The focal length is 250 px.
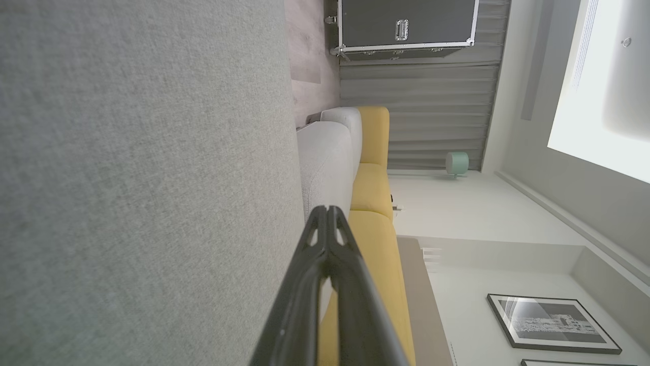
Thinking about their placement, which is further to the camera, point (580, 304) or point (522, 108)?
point (522, 108)

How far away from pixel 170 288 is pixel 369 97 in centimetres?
360.7

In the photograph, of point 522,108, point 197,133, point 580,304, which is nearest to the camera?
point 197,133

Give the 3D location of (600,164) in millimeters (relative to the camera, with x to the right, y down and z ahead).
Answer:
(2234, -236, 1888)

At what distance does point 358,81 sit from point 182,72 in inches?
139.83

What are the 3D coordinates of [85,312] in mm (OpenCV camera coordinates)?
(-101, 50, 99)

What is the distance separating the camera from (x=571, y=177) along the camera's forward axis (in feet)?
7.287

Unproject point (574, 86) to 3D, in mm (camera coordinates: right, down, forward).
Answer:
(2373, -1023, 2226)

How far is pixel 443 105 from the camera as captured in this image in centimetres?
328.8

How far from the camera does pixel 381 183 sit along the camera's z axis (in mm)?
2247

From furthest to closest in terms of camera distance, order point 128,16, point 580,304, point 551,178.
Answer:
1. point 551,178
2. point 580,304
3. point 128,16

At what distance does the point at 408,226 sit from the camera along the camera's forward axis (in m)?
2.141

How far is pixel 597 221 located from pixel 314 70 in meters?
2.612

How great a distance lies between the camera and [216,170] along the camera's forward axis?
0.583 ft

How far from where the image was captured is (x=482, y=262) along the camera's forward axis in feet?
6.472

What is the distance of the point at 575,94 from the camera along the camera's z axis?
2.244 metres

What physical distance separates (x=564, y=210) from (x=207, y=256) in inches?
123.41

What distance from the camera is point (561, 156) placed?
7.712 feet

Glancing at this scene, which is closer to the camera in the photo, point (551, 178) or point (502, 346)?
point (502, 346)

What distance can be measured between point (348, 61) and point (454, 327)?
9.991 ft

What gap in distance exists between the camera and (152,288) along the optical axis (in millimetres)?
130

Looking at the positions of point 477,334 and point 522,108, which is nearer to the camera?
point 477,334

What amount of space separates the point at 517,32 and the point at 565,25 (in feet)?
1.861
